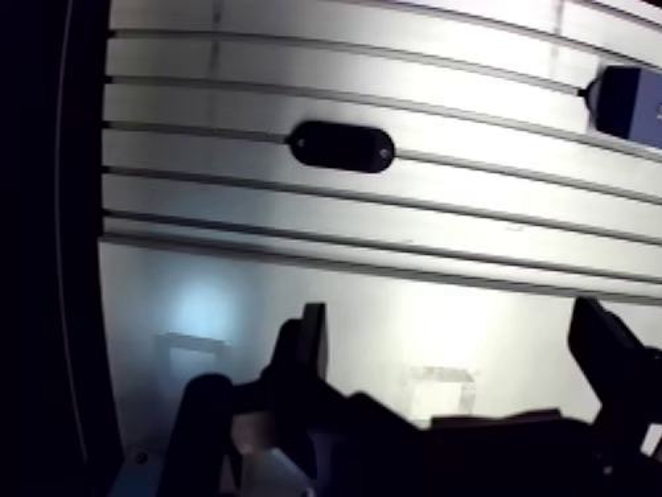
Figure out the length of the black holder seen at column 344, row 144.
A: 112 mm
B: 215 mm
C: 416 mm
A
Width across the black holder seen at column 344, row 144, please.
A: 47 mm
B: 88 mm
C: 167 mm
A
Distance of the black holder seen at column 344, row 144 from the lens?
A: 484 mm
B: 302 mm
A
